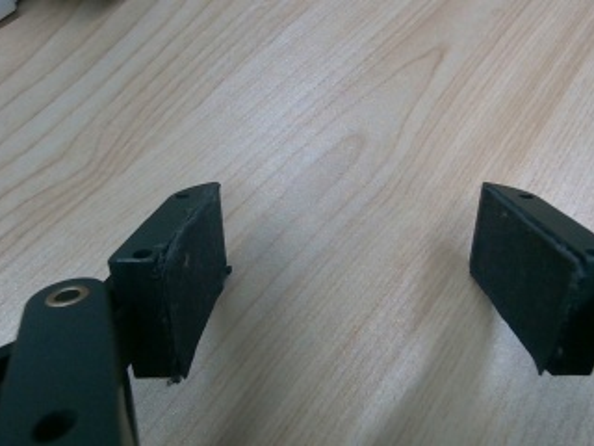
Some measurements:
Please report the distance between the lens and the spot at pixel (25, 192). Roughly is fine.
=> 12cm from the camera.
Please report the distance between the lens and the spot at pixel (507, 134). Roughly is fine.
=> 12cm from the camera.
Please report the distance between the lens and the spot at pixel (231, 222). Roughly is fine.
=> 11cm from the camera.
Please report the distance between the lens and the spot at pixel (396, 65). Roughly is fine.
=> 13cm from the camera.
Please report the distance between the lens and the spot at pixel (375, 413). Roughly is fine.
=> 9cm from the camera.
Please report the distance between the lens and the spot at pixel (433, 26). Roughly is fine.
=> 14cm from the camera.
